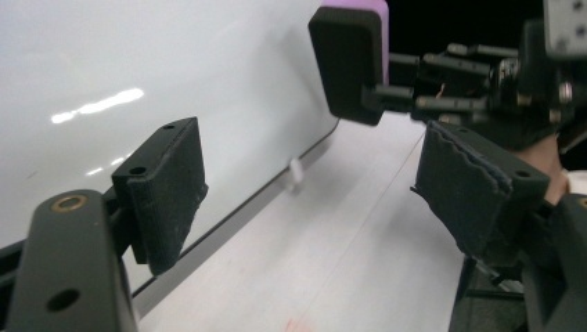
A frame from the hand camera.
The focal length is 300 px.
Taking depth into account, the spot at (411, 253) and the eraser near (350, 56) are 0.21 metres apart.
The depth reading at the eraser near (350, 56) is 0.21 metres.
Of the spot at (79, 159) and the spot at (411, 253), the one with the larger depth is the spot at (411, 253).
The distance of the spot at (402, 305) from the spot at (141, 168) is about 0.26 metres.
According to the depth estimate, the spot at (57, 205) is 0.07 metres from the camera.
